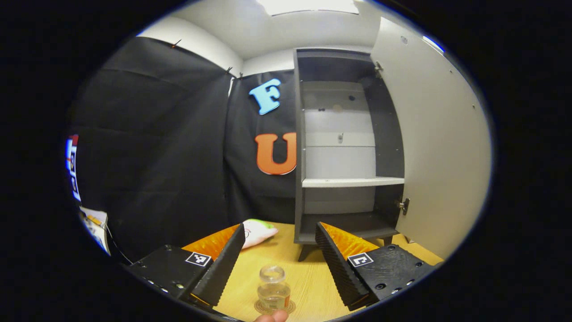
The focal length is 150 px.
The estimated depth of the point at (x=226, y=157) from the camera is 92 cm.
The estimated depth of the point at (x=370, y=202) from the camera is 55 cm.
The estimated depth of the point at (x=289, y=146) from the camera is 83 cm.
